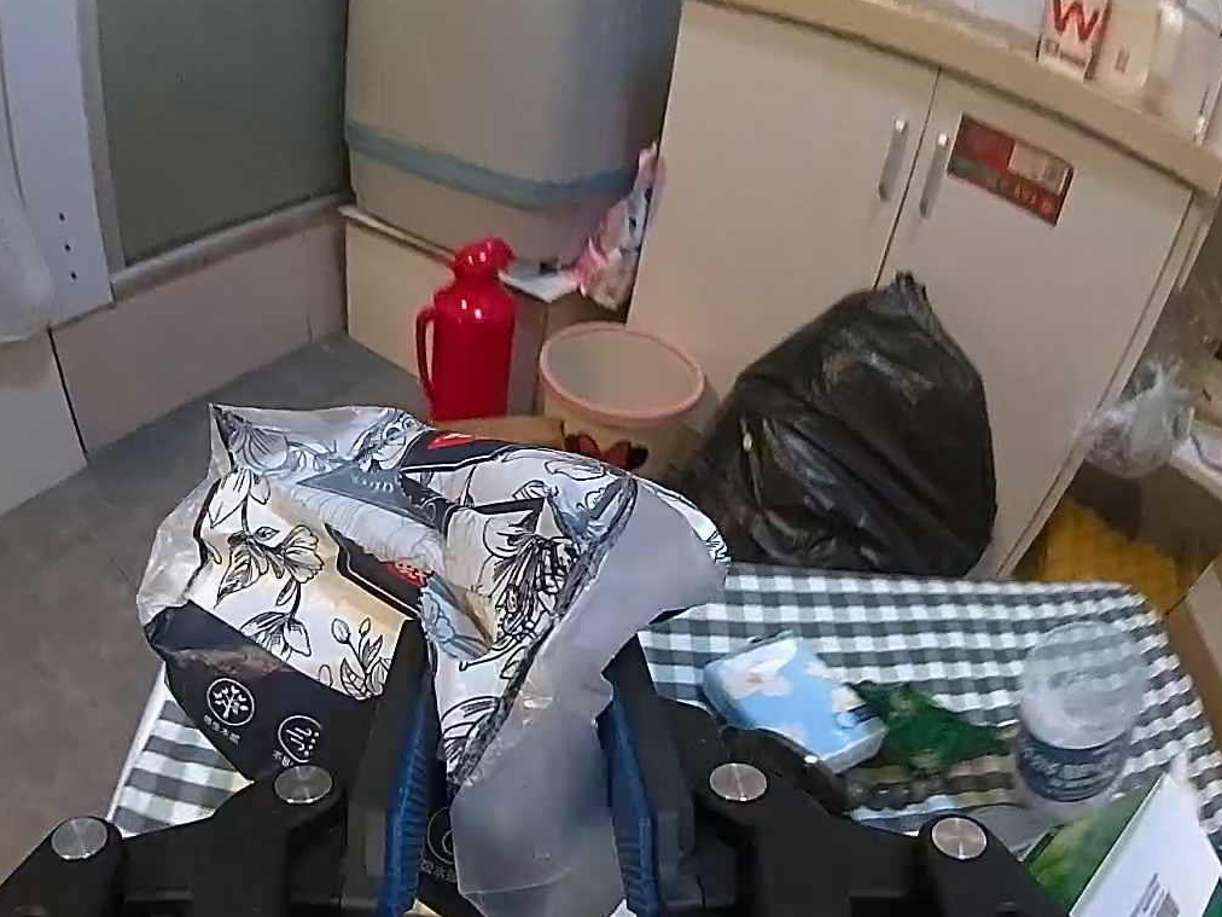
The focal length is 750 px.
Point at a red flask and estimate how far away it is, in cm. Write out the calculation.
Position in the image: (471, 318)
Opposite edges: (415, 329), (513, 329)
Span in the image = 513 - 415 = 98 px
Real span ≈ 14.5 cm
Depth = focal length × real span / span in the image = 750 × 14.5 / 98 = 111.0 cm
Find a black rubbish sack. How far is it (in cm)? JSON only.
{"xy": [847, 453], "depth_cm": 81.7}
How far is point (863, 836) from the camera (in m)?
0.067
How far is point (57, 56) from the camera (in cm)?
76.4
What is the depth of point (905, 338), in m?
0.768
